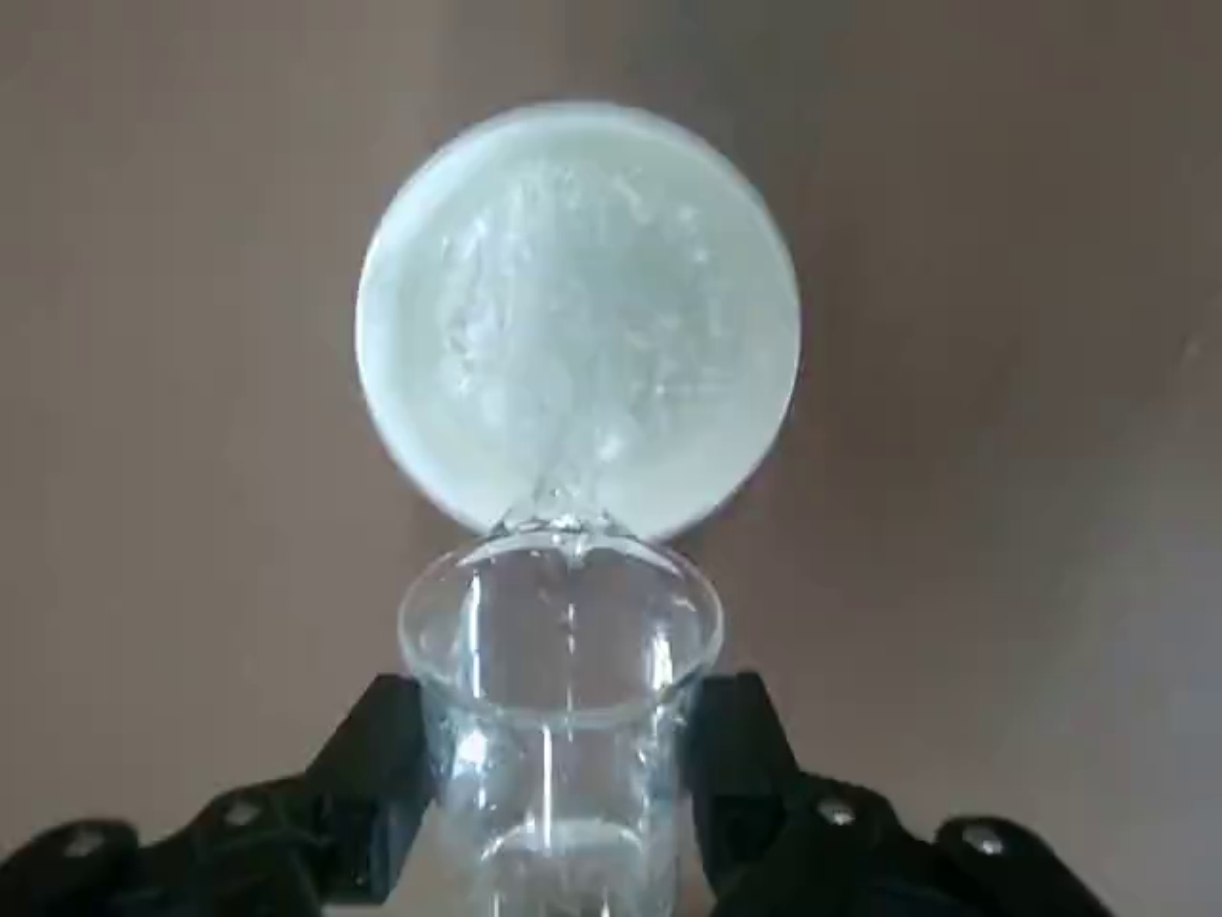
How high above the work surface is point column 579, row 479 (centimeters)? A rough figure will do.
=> approximately 3 cm
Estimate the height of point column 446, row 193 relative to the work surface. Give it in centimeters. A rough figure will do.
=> approximately 4 cm
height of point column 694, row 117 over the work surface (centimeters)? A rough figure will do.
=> approximately 0 cm
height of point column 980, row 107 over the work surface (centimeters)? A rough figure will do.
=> approximately 0 cm
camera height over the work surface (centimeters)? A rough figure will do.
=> approximately 24 cm
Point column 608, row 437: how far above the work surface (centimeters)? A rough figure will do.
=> approximately 3 cm
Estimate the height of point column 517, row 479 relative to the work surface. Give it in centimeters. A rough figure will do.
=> approximately 3 cm
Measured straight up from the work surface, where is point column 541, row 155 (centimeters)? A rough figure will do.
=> approximately 4 cm
